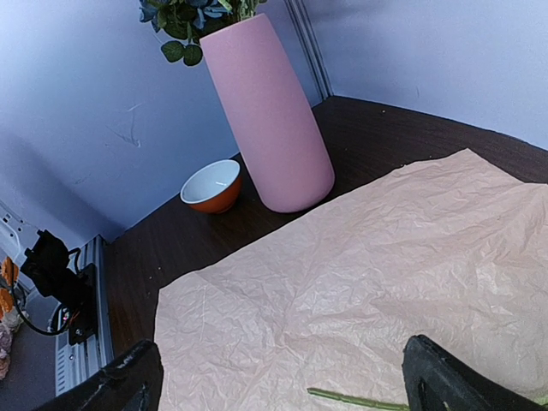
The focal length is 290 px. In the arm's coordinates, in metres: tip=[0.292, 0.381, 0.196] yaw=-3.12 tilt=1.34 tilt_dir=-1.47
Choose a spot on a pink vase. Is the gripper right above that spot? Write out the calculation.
Pink vase: at (274, 120)
Spot straight below the gripper: below the image
Offset right in the image ≈ -0.013 m
Offset up in the image ≈ 0.292 m
Image right, in the arm's axes = (cos(yaw), sin(yaw)) = (cos(-3.12), sin(-3.12)) = (-1.000, -0.022)
Image up, in the arm's axes = (-sin(yaw), cos(yaw)) = (0.022, -1.000)
Move = offset right × image right + offset up × image up = -0.013 × (-1.000, -0.022) + 0.292 × (0.022, -1.000) = (0.019, -0.292) m
New position = tip + move = (0.292, 0.381) + (0.019, -0.292) = (0.311, 0.089) m
Distance to move = √(0.019² + (-0.292)²) = 0.293 m
Lined up (within 0.02 m)? 0.293 ≥ 0.02, so no
